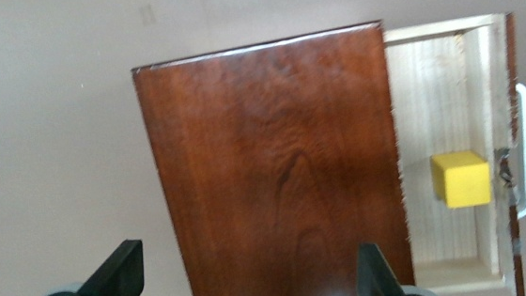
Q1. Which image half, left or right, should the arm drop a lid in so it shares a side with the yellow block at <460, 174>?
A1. right

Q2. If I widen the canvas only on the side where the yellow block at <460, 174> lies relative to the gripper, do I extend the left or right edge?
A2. right

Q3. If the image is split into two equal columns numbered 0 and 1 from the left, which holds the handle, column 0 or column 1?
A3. column 1

